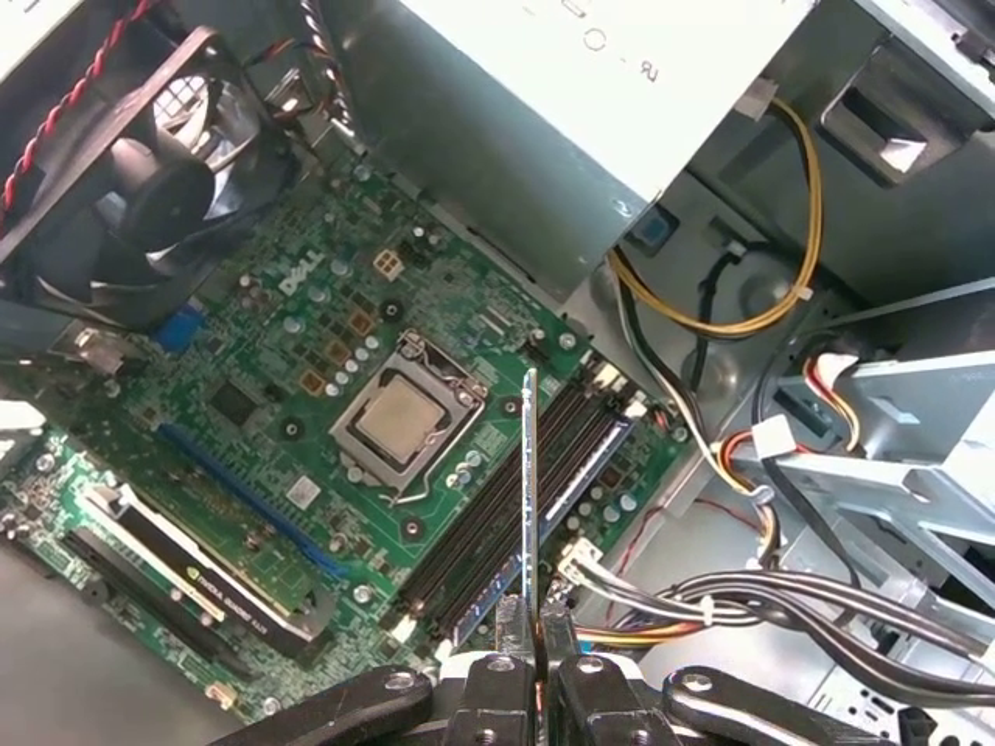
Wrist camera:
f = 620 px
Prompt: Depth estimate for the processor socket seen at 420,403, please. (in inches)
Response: Looks like 11.7 inches.

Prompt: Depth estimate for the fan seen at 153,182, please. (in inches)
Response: Looks like 7.4 inches.

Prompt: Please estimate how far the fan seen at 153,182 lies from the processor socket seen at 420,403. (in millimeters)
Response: ~147 millimeters

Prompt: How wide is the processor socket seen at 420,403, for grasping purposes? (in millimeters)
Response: Around 50 millimeters, I'd say.

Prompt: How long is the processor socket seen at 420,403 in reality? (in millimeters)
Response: I'd guess 71 millimeters.

